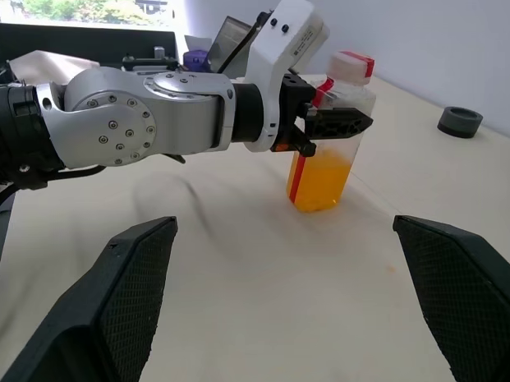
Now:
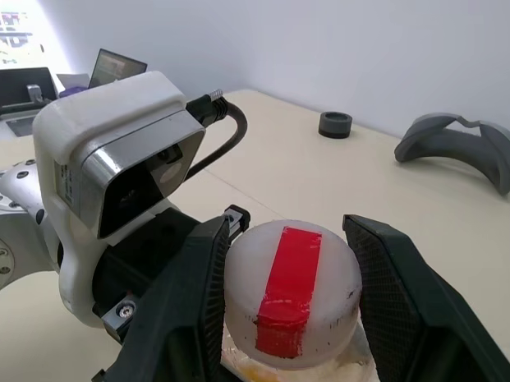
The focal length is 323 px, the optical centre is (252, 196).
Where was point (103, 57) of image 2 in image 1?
[227, 24]
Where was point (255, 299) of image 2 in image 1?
moved
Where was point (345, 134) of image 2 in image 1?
[470, 133]
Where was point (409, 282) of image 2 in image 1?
on the gripper
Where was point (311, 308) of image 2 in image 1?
moved
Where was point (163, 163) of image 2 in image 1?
moved
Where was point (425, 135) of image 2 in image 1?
out of view
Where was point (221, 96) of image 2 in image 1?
moved
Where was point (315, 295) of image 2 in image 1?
moved
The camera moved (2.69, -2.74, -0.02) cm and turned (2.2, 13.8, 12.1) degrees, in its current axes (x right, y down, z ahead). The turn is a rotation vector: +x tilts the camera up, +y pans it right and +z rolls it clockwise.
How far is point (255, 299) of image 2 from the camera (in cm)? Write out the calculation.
Same point in image 1: it moved, so can't triangulate
Depth ~ 7.6 cm
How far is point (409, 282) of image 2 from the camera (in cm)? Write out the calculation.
Same point in image 1: it moves with the camera, so can't triangulate
Depth ~ 6.4 cm
